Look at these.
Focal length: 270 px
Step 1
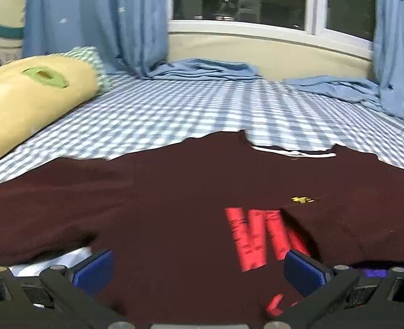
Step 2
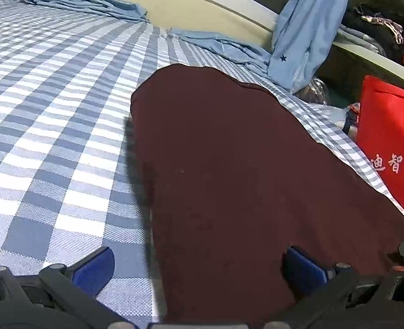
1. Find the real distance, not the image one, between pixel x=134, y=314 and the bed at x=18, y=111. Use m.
about 0.223m
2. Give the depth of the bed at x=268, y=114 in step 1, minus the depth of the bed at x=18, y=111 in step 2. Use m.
0.506m
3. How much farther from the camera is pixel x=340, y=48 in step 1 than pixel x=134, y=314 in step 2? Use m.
1.093m
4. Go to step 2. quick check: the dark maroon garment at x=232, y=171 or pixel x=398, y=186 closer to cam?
the dark maroon garment at x=232, y=171
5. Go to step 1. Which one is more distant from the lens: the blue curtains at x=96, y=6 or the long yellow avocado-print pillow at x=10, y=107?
the blue curtains
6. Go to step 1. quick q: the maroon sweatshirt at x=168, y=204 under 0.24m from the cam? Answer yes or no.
no
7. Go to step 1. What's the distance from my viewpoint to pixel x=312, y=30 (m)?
about 1.266m
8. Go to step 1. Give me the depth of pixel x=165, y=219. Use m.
about 0.282m
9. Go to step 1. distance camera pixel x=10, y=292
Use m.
about 0.063m
